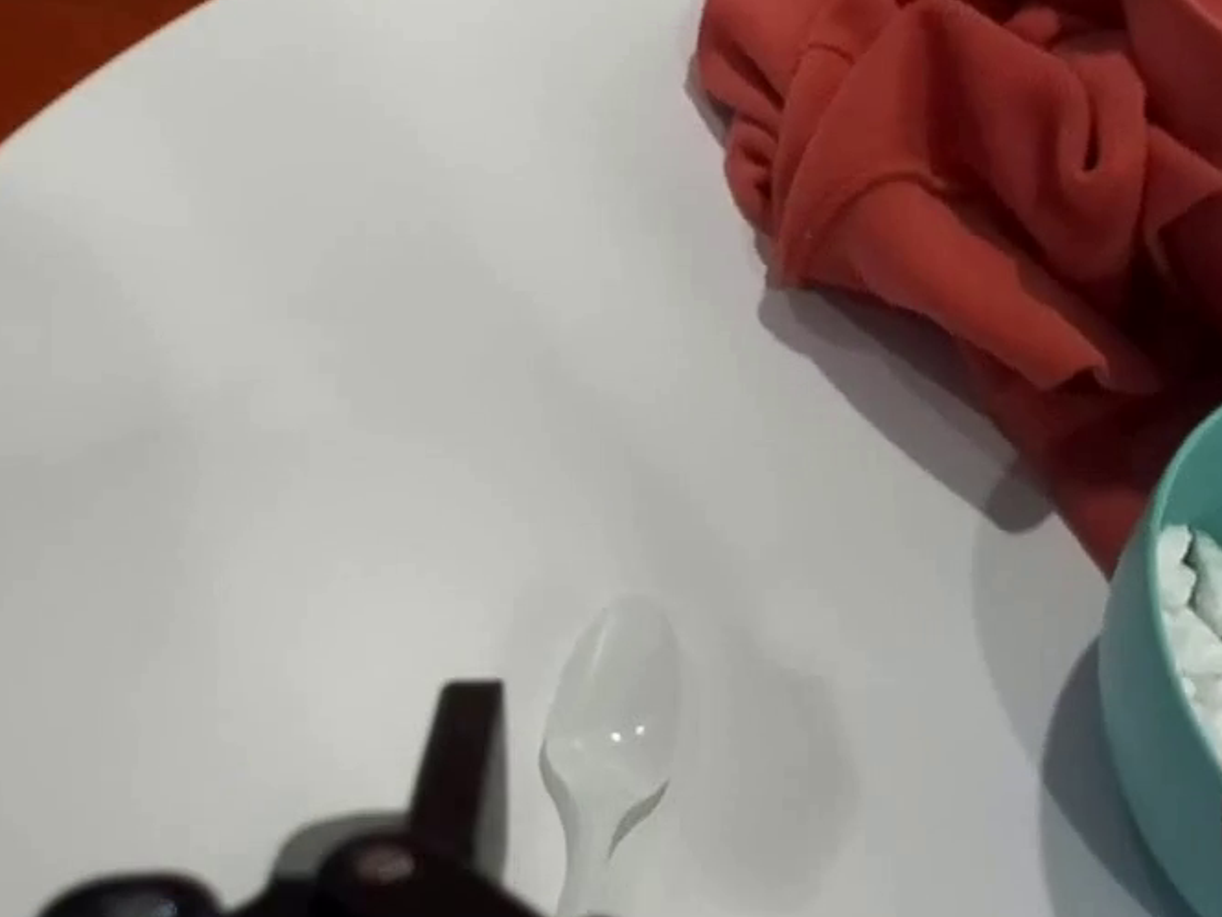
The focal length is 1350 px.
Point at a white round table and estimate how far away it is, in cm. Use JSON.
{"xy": [126, 522], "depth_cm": 32.1}
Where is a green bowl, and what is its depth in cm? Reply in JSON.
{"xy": [1165, 833], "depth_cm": 30.0}
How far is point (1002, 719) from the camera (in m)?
0.35
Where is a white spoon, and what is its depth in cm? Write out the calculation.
Location: (611, 722)
Edge pixels: (539, 754), (675, 765)
Size in the image = √((675 − 539)² + (765 − 754)²) = 136 px
Physical size ≈ 3.2 cm
Depth = focal length × physical size ÷ size in the image = 1350 × 3.2 ÷ 136 = 31.8 cm
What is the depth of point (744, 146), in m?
0.43
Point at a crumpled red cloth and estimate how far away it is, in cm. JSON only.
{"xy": [1081, 153], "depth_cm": 35.5}
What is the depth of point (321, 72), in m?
0.42
